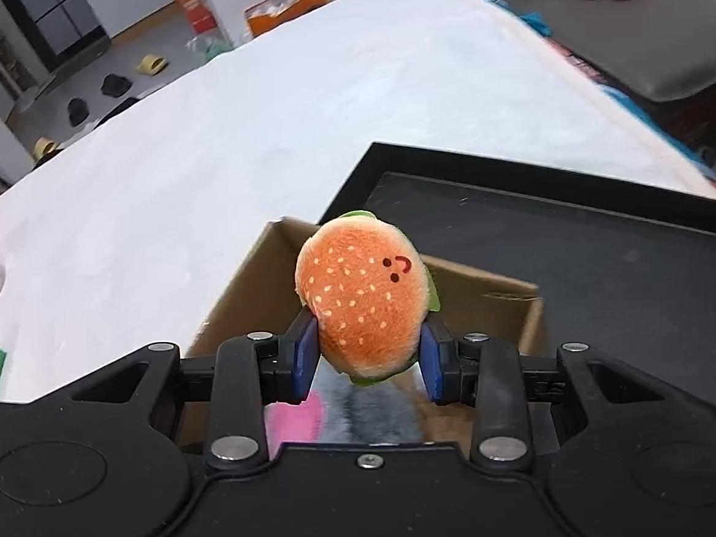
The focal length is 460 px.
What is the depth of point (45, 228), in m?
0.539
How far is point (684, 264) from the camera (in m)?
0.258
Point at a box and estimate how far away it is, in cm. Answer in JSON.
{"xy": [502, 306], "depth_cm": 20.5}
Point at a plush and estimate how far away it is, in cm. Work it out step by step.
Position in the image: (363, 279)
Opposite edges: (316, 316), (428, 272)
Span in pixels = √((428 - 316)² + (316 - 272)²) = 120 px
True span ≈ 3.4 cm
Depth = focal length · true span / span in pixels = 460 · 3.4 / 120 = 13.0 cm
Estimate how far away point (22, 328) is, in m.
0.417
